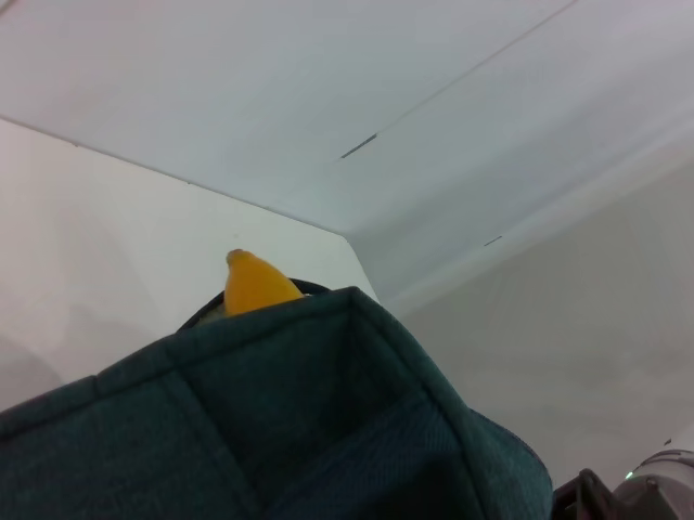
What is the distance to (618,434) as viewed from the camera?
4.844 feet

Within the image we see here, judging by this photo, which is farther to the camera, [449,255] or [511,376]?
[511,376]

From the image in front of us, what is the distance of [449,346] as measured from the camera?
1.578m

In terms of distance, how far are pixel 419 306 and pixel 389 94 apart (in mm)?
1036

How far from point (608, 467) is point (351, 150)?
1.161m

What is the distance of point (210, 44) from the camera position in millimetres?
431

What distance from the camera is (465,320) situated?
156.3 centimetres

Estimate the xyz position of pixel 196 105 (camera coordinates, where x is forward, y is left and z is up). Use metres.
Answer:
(0.486, 0.105, 0.116)

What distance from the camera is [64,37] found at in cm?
37.4

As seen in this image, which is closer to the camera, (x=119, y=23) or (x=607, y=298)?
(x=119, y=23)

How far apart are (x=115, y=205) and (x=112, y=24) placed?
13.6 centimetres

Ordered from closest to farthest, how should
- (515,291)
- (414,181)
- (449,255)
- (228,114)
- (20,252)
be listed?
(20,252) → (228,114) → (414,181) → (449,255) → (515,291)

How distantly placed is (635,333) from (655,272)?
0.455ft

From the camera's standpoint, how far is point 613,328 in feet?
4.816

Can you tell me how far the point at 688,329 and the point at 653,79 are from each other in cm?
78.1

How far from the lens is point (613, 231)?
4.769 feet

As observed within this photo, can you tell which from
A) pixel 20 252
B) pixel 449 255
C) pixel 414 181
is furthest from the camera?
pixel 449 255

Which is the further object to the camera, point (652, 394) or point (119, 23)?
point (652, 394)

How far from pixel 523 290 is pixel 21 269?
4.277ft

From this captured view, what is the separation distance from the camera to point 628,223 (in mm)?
1442

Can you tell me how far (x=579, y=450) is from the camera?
1.503 meters

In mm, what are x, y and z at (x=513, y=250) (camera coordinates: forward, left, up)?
(1468, -384, 28)

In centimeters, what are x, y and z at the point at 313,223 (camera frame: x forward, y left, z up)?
(81.2, 3.2, 4.9)
